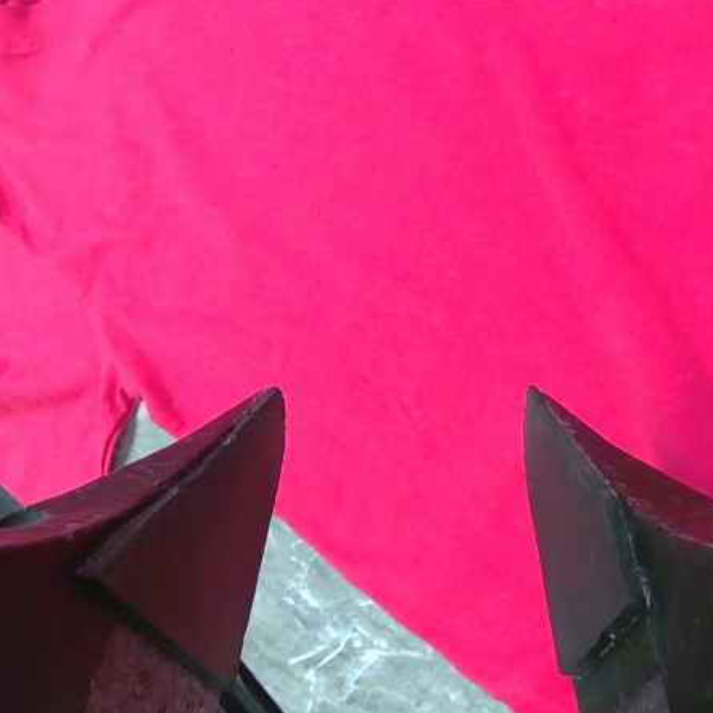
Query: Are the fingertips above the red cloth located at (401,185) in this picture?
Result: No.
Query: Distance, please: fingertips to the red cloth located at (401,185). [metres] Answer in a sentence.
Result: The red cloth located at (401,185) sits 0.138 m from the gripper's fingertips.
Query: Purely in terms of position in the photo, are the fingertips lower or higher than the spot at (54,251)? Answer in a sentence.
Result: In the photo, the fingertips appear lower than the spot at (54,251).
